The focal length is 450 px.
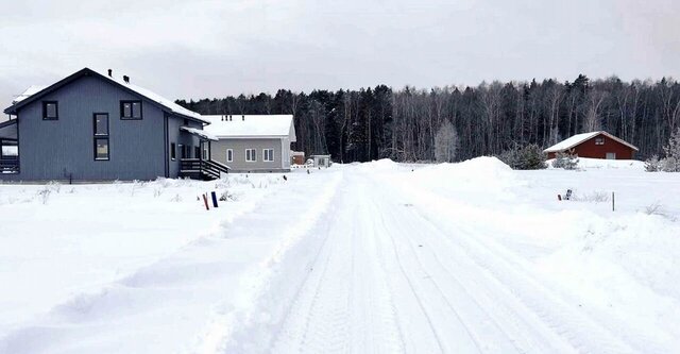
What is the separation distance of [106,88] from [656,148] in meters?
87.2

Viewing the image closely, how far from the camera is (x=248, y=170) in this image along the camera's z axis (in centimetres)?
4797

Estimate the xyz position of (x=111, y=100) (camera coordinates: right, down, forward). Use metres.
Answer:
(-15.39, -5.14, 30.30)

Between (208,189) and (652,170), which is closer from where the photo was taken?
(208,189)

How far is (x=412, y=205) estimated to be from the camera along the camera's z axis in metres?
15.3

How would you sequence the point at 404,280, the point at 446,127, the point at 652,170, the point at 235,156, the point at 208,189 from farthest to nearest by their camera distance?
the point at 446,127 → the point at 235,156 → the point at 652,170 → the point at 208,189 → the point at 404,280

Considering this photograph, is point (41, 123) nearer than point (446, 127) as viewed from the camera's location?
Yes

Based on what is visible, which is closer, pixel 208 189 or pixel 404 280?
pixel 404 280

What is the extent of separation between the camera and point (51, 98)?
30.0 metres

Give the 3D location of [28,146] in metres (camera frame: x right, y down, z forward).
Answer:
(-20.70, -2.04, 29.92)

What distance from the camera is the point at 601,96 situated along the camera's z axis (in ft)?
258

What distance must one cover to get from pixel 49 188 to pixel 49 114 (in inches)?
412

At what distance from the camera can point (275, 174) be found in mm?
40750

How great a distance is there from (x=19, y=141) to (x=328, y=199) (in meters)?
24.7

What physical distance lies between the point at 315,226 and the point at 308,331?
19.5 ft

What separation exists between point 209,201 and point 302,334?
1245 centimetres

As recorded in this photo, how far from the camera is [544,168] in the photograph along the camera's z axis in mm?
42562

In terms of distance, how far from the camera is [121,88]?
3020 centimetres

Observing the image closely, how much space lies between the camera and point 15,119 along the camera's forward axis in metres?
29.7

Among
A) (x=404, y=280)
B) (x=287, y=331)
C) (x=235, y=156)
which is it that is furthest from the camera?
(x=235, y=156)

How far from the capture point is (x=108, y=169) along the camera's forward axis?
30297 millimetres

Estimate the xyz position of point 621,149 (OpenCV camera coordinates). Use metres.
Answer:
(38.63, -3.80, 61.97)

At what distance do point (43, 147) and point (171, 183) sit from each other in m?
11.1
